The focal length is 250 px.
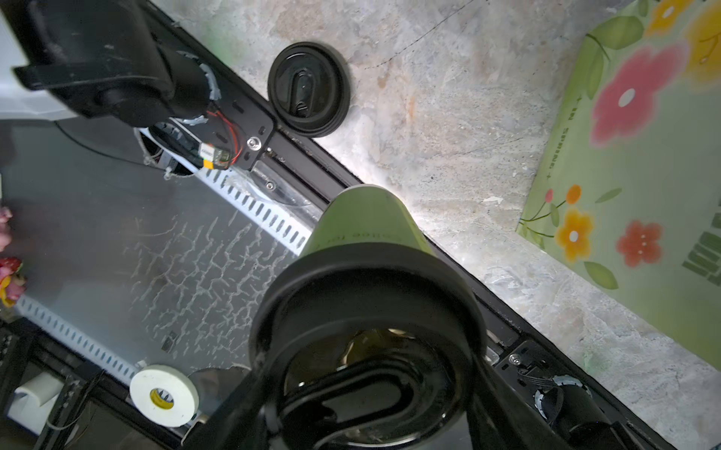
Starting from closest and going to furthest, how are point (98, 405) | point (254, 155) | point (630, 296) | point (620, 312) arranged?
point (630, 296)
point (254, 155)
point (620, 312)
point (98, 405)

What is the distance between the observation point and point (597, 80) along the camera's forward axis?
22.0 centimetres

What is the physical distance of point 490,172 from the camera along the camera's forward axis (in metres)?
0.30

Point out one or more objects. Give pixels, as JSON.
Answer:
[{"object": "black-lidded olive-green paper cup", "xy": [362, 226]}]

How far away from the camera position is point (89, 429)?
17.40 inches

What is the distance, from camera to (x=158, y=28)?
276 millimetres

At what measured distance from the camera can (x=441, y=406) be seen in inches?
3.45

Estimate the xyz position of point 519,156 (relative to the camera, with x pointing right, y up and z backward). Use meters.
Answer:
(0.176, 0.071, -0.294)

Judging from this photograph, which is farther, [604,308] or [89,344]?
[89,344]

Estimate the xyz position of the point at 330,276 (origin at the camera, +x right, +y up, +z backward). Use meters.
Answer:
(-0.012, -0.016, -0.081)

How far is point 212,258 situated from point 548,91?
0.46m

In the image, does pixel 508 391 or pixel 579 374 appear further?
pixel 579 374

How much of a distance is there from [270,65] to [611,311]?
51.4 centimetres

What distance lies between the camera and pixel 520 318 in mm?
344

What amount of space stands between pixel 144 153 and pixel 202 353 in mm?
284

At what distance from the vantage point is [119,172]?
1.085ft

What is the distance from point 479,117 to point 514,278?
195 millimetres

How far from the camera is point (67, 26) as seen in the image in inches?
6.28
